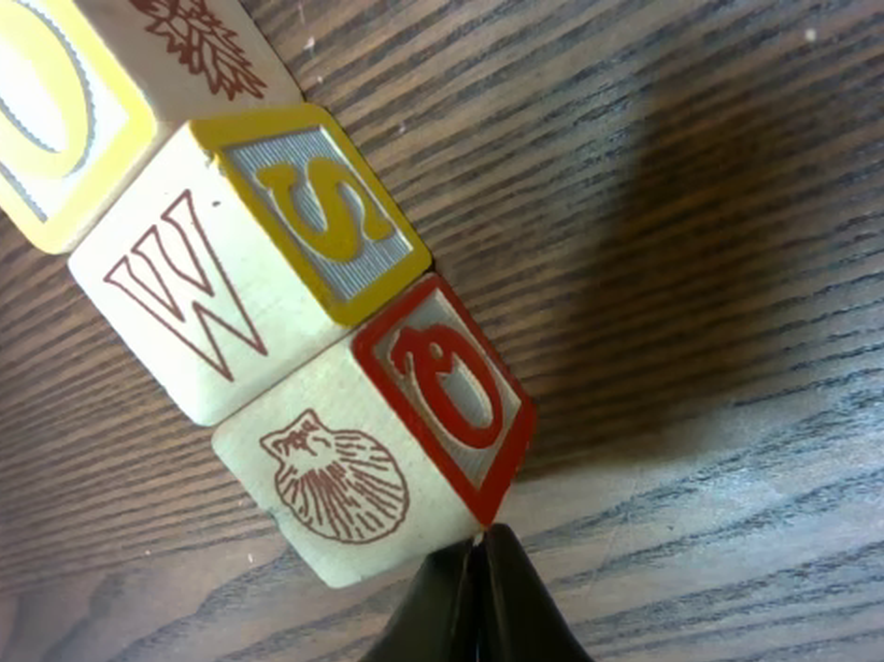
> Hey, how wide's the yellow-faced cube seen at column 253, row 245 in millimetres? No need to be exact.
30 mm.
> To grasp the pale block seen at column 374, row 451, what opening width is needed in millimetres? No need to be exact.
41 mm.
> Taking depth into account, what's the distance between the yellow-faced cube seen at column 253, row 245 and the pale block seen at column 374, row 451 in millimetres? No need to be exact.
30 mm.
